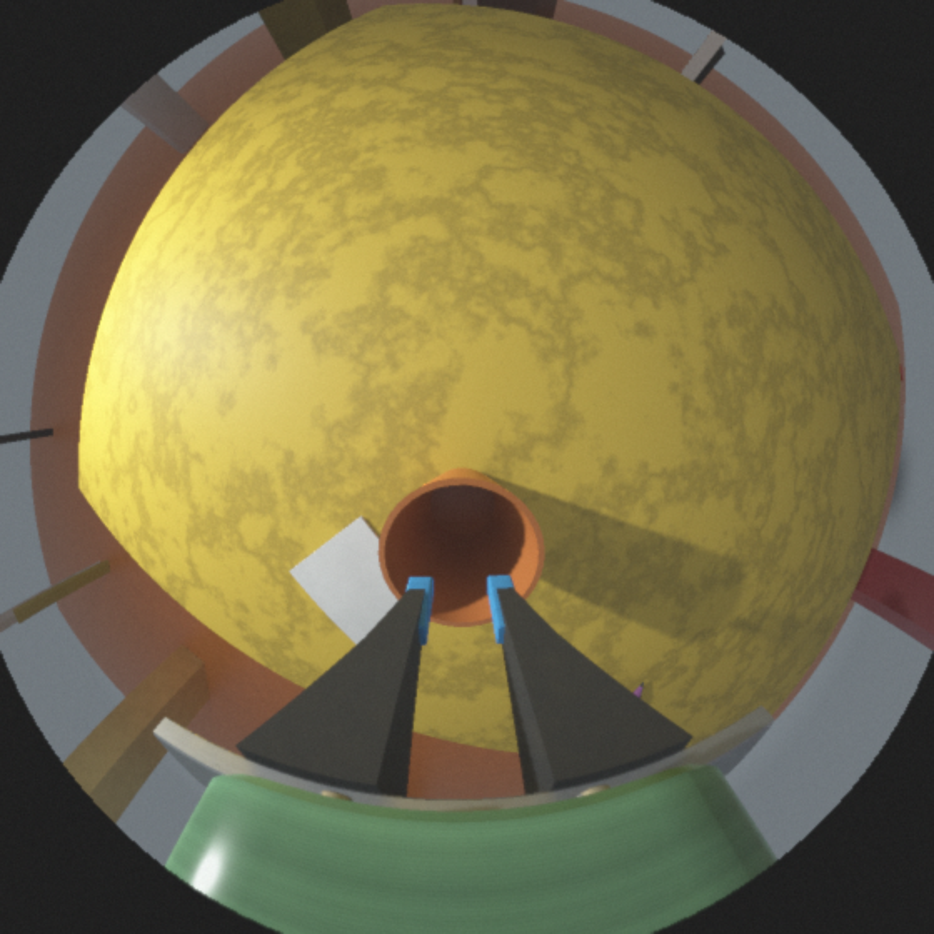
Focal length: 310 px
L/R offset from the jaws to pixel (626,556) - Right by 5.8 inches
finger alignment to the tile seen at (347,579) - Left by 3.8 inches, down by 2.7 inches
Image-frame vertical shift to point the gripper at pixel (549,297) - Up
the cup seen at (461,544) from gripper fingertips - 4.0 inches
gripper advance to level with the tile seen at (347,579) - 4.6 inches
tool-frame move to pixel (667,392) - Right by 7.0 inches, up by 3.7 inches, forward by 4.5 inches
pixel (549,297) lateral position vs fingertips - Right by 2.7 inches
